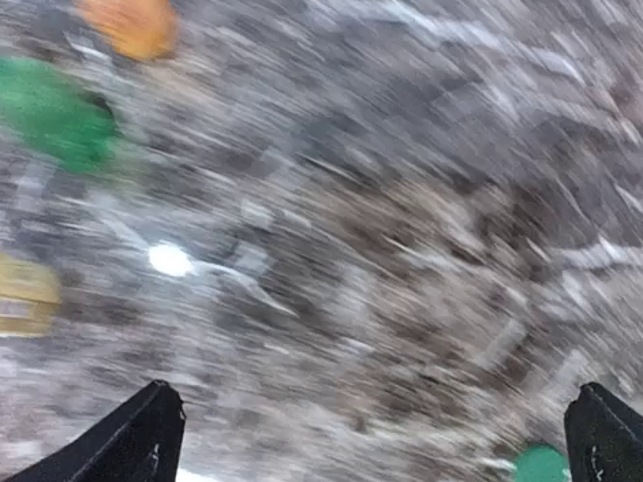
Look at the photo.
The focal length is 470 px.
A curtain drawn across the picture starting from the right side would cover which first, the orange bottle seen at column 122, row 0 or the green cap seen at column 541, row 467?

the green cap

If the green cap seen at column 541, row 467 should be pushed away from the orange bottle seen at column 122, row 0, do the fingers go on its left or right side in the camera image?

left

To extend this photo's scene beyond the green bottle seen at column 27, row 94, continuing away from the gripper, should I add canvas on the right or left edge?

left

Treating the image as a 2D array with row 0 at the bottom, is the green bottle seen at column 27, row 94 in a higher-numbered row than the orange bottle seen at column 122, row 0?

no

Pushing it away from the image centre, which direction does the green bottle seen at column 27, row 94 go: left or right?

left

